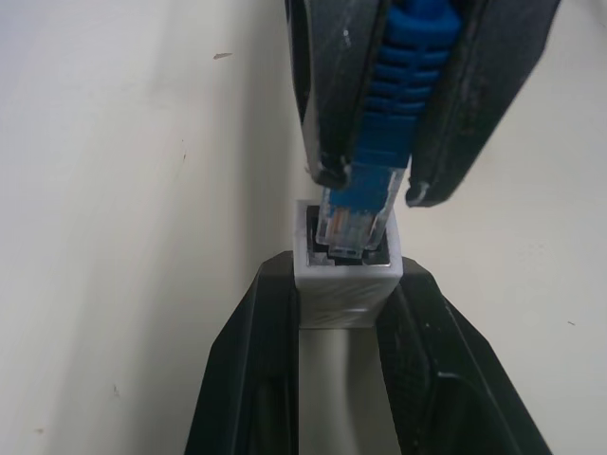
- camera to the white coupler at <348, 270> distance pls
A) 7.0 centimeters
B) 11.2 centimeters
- A
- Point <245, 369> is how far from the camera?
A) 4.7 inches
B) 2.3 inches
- B
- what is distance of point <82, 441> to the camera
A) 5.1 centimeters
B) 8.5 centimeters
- B
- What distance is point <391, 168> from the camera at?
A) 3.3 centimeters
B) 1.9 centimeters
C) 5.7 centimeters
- C
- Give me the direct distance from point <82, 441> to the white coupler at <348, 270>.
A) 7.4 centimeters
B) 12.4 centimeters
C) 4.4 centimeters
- A
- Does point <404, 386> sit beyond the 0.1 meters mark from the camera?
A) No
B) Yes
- A
